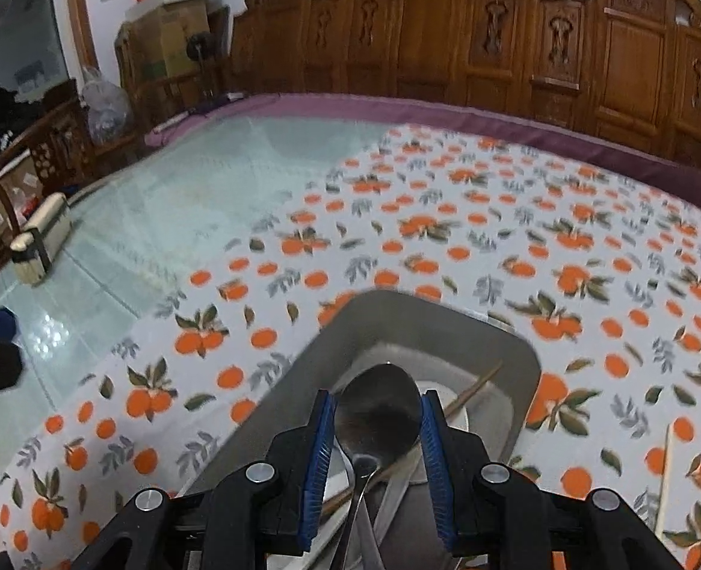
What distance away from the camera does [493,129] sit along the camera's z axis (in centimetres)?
91.9

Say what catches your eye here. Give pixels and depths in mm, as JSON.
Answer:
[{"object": "metal spoon", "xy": [379, 415], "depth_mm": 109}, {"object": "steel tray", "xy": [511, 381], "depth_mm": 204}]

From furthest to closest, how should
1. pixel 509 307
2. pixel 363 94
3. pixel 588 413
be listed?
pixel 363 94, pixel 509 307, pixel 588 413

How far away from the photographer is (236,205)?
0.470 metres

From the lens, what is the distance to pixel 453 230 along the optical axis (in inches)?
14.45

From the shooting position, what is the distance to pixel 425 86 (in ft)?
3.821

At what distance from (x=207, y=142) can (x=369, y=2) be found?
0.960m

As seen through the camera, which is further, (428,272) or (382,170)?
(382,170)

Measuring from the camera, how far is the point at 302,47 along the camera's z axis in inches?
53.86

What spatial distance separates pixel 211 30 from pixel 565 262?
2.126m

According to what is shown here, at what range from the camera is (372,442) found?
10.6cm

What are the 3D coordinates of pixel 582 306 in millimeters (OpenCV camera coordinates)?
(197, 15, 271)

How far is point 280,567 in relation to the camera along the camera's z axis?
0.506ft

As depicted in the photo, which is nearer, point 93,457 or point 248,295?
point 93,457

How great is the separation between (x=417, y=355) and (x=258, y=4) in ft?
6.175

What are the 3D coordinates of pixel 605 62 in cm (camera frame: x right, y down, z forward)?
(75.6, -70.7, 78.3)

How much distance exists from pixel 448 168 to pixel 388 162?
0.086m

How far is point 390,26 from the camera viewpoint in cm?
113.2
